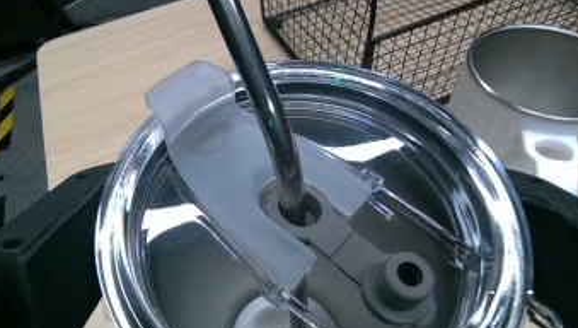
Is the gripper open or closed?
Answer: Open, around the tumbler
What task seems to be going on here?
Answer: The gripper seems to be grasping or handling a lidded tumbler.
Judging from the image, how far is the surface at x=118, y=7 from the mug at x=488, y=108 in metres? A rough figure will do.
Answer: 1.87 m
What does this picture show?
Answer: A close view of a tumbler with a clear lid and a metal straw, on a light wooden table with a black wire basket and a pale metal-rimmed cup behind it.
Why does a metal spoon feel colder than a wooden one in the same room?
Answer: Metal conducts heat away from your hand faster than wood does.
